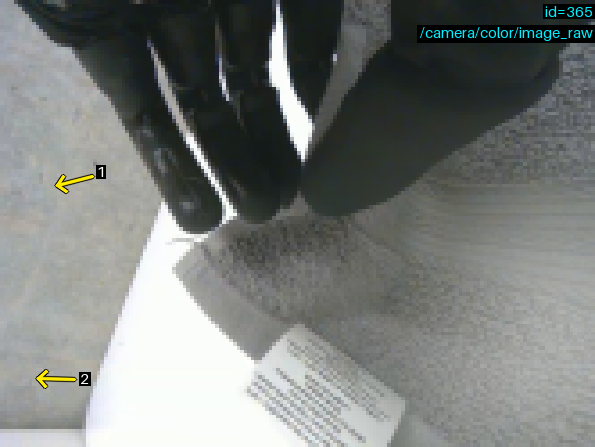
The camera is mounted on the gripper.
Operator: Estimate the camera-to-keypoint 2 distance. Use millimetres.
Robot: Approximately 486 mm.
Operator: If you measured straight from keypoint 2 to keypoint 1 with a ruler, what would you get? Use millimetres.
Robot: Approximately 260 mm.
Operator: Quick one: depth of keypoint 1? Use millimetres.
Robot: Approximately 474 mm.
